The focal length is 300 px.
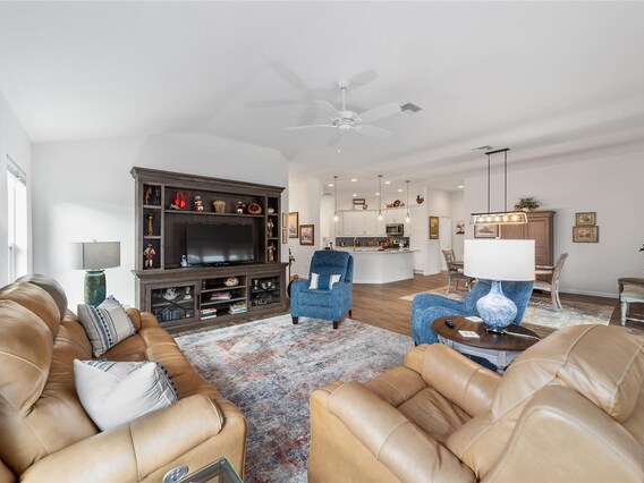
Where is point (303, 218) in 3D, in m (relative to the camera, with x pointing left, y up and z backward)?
(0.51, 0.64, -8.23)

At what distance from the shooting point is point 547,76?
2859 mm

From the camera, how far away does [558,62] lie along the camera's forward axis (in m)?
2.63

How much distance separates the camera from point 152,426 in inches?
42.9

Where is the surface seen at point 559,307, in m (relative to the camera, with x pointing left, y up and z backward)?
(-4.13, -1.15, -5.17)

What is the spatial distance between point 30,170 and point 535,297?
8.23 metres

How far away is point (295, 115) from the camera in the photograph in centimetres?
374

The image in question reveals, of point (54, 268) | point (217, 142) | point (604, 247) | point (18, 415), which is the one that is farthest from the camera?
point (604, 247)

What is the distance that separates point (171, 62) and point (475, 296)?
3345 mm

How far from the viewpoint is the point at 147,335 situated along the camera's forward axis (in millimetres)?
2486

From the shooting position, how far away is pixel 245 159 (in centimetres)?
503

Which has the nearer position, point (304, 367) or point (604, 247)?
point (304, 367)

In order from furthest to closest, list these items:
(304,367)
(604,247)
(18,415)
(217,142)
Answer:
(604,247) > (217,142) > (304,367) > (18,415)

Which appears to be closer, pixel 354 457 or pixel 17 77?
pixel 354 457

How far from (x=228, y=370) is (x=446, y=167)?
607 cm

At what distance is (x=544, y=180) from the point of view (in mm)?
6759

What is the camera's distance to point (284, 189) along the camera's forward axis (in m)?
5.40

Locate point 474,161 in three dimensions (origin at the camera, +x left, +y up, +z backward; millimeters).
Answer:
(-3171, 1661, -6204)

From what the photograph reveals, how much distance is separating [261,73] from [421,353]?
2665 mm

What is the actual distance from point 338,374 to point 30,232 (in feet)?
12.3

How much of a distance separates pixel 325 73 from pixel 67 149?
3281 millimetres

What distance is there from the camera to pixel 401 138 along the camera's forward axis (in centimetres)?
468

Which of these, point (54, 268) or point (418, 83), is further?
point (54, 268)
